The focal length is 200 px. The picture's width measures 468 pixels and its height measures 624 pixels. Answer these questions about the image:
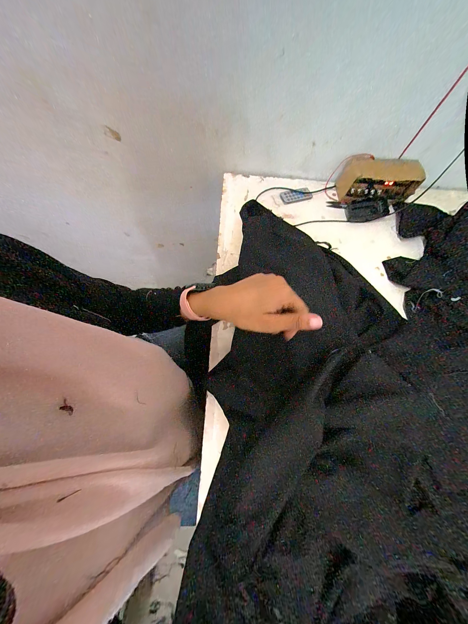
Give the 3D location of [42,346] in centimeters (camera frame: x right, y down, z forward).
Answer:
(-12.8, 2.3, 13.3)

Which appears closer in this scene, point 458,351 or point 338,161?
point 458,351

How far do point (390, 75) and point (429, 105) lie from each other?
10.7 cm

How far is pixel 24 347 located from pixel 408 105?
0.737 m

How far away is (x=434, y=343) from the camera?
39.3 centimetres

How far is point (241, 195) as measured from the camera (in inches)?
20.69

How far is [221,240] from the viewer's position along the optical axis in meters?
0.475

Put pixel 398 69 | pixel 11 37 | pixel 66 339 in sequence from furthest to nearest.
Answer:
pixel 398 69, pixel 11 37, pixel 66 339

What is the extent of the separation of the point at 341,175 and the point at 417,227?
0.227m

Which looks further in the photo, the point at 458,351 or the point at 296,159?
the point at 296,159

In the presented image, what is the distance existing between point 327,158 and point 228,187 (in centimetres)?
26.8

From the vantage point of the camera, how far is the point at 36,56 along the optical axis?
0.175 meters

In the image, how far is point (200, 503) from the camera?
30.3 cm

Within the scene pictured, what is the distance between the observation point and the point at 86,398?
15.3 cm

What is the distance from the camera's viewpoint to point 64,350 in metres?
0.144

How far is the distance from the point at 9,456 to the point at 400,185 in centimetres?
77.5

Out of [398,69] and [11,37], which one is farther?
[398,69]

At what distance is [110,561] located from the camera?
16.9 centimetres

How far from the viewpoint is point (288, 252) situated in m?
0.431

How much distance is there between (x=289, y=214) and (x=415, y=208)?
0.296 meters

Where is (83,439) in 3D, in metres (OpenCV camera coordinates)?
(-0.112, 0.095, 0.148)

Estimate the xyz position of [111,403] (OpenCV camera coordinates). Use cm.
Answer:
(-10.3, 7.7, 16.7)

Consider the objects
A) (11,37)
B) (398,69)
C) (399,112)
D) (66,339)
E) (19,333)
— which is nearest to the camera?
(19,333)
